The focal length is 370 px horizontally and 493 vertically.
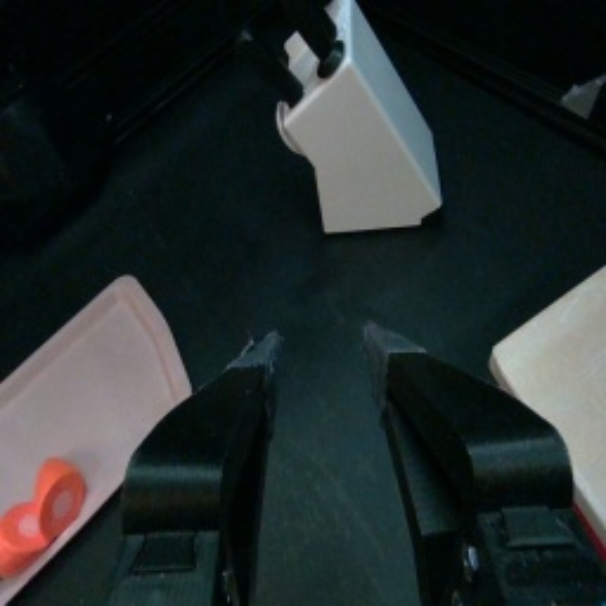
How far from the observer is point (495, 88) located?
0.42 m

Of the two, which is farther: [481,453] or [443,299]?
[443,299]

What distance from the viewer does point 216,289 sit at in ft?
1.19

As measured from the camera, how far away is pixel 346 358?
1.008 ft

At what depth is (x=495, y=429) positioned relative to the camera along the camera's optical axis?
0.248 ft

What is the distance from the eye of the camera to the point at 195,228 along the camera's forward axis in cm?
40.6

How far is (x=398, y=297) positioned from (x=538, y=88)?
0.25m

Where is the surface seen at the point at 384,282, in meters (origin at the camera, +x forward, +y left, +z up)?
(0.332, -0.071, 0.012)

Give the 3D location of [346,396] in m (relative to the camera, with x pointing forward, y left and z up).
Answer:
(0.293, -0.033, -0.056)

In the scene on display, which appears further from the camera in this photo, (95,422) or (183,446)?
(95,422)

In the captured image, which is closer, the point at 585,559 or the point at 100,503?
the point at 585,559

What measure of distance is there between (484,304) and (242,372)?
25.8 cm

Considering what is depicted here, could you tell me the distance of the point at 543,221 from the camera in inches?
13.09

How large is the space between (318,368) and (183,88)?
1.383ft

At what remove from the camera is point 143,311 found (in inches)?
14.59

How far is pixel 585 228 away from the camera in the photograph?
1.056 feet

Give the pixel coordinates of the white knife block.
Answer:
(372, 147)

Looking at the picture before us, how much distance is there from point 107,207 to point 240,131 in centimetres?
17.9

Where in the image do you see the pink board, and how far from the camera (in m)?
(84, 379), 0.348 m
